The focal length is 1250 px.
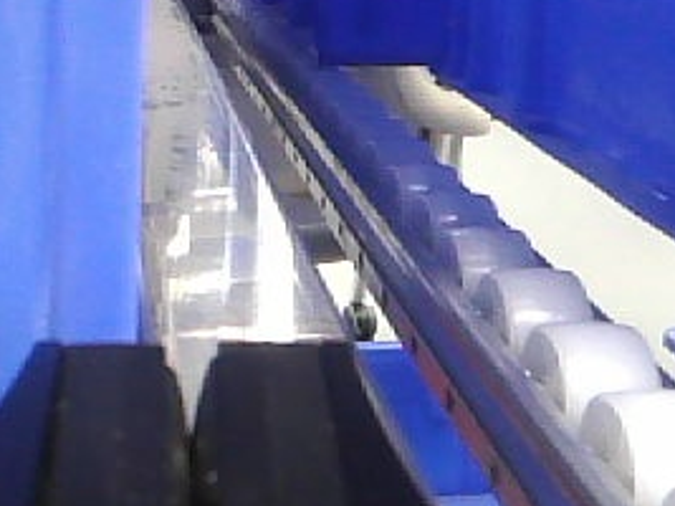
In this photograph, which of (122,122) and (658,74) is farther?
(658,74)

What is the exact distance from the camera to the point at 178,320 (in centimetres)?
31.3

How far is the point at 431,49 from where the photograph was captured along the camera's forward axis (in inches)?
23.54

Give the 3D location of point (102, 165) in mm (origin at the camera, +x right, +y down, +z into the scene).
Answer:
(-34, -12, 182)

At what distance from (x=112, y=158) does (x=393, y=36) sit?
432 mm

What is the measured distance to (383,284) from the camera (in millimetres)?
452

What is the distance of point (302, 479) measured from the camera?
9.2 centimetres

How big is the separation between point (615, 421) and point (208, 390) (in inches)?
8.62

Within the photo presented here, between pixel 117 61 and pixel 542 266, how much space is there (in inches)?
9.72

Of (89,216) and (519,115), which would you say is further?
(519,115)

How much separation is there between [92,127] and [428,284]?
24.0 centimetres

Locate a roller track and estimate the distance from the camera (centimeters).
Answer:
(653, 441), 30.2 centimeters

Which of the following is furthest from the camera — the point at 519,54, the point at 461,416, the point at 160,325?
the point at 519,54

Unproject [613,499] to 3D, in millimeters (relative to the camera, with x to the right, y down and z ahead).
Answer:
(59, 52, 297)

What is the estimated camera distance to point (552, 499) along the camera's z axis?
0.315 metres

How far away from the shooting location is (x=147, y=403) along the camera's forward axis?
10.1cm

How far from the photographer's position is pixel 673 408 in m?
0.311

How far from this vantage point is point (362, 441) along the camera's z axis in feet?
0.318
